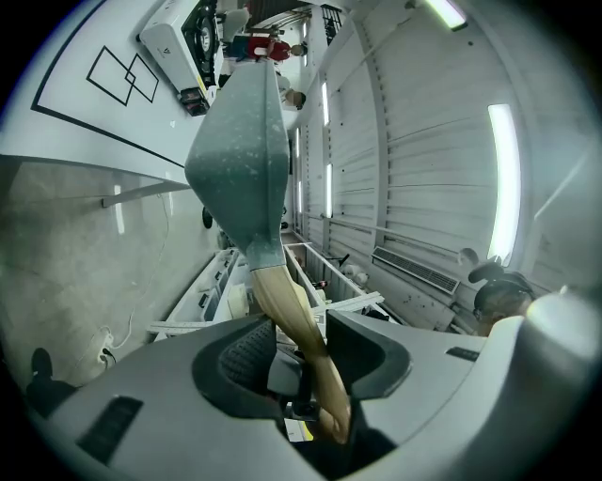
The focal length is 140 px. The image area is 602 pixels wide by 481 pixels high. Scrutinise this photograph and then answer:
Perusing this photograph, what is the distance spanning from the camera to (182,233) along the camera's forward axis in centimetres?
149.2

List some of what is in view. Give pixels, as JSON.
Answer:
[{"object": "pan", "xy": [239, 161]}, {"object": "handle", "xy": [296, 329]}]

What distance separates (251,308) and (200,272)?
1029mm

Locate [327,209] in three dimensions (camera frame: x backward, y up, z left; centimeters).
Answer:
(-321.6, 74.5, -63.1)

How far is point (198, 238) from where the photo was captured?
1949 millimetres

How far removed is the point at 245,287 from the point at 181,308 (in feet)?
2.217

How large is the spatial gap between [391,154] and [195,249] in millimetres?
3283

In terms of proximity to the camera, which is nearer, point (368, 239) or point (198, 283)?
point (198, 283)

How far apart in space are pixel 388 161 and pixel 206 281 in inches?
120.23

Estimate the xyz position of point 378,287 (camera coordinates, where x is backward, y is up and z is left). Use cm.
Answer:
(-194.2, -68.8, -118.3)

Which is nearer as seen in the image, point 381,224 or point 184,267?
point 184,267

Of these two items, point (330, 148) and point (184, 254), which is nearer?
point (184, 254)

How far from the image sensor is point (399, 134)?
4.999 feet

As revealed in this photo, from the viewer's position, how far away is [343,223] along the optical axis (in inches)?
133.90

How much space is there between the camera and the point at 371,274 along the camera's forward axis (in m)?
2.114

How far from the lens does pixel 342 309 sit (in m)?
1.073

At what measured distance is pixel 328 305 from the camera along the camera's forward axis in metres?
1.113

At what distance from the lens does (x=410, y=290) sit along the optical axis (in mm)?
1396
